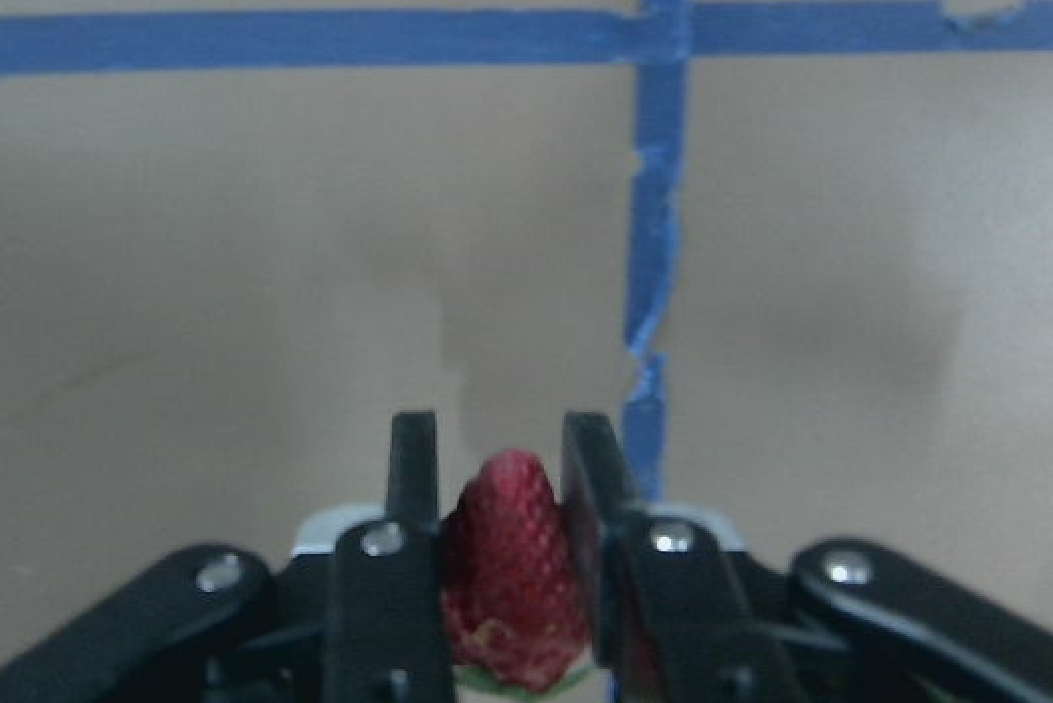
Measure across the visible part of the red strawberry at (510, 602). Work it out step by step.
Actual size ≈ 3.2 cm
Edges: (481, 472), (530, 690)
Size in pixels = √((530 − 481)² + (690 − 472)²) = 223 px
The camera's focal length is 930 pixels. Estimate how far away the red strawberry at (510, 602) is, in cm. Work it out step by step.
Distance = focal length × actual size / size in pixels = 930 × 3.2 / 223 = 13.3 cm
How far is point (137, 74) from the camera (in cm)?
16.0
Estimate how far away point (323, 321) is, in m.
0.177
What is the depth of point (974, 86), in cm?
17.8
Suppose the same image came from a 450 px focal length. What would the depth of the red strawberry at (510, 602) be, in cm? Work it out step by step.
Distance = focal length × actual size / size in pixels = 450 × 3.2 / 223 = 6.5 cm
